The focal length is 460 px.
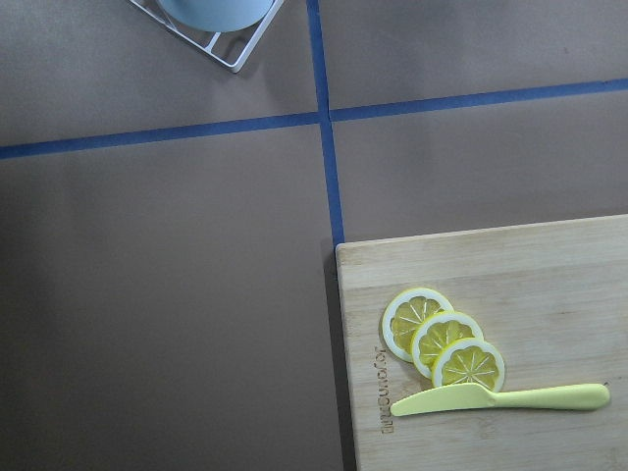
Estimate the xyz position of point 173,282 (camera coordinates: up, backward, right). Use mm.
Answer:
(-37, -381, -118)

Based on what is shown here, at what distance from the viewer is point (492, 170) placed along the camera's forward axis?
382 millimetres

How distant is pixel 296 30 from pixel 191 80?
0.097 meters

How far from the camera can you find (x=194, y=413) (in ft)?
1.251

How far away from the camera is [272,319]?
0.382 m

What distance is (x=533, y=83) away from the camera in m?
0.382

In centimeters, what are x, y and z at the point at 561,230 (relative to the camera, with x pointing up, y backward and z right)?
(0.7, -36.8, 20.0)

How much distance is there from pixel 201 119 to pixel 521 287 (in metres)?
0.296

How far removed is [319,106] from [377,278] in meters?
0.150

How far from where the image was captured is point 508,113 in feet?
1.252

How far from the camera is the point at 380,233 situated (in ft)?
1.252

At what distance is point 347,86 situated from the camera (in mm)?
381

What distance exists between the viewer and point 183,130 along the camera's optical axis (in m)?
0.381

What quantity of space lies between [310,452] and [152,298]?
184 mm

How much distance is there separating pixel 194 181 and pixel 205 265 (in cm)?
7.1

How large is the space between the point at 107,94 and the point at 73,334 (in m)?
0.202

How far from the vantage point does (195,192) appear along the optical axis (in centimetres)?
38.1

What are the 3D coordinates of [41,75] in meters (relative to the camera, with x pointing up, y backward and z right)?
(0.136, -0.380, -0.228)
